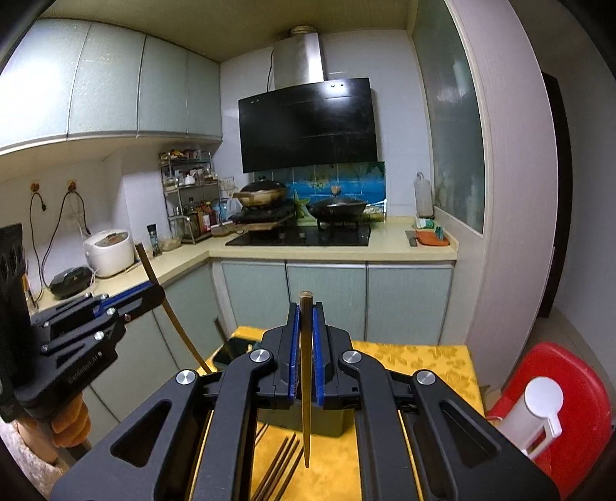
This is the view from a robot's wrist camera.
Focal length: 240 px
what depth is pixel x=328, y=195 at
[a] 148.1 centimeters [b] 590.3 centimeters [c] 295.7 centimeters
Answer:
[a] 148.1 centimeters
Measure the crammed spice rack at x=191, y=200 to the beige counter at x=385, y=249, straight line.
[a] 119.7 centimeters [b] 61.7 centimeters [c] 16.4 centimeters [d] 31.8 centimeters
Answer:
[a] 119.7 centimeters
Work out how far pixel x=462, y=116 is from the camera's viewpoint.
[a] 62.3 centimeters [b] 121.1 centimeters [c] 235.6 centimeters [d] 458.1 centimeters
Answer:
[a] 62.3 centimeters
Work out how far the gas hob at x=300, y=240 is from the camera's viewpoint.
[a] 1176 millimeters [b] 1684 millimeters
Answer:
[a] 1176 millimeters
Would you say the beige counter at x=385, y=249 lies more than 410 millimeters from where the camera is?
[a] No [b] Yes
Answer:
[b] Yes
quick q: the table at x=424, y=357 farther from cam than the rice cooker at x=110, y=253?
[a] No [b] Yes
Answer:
[a] No
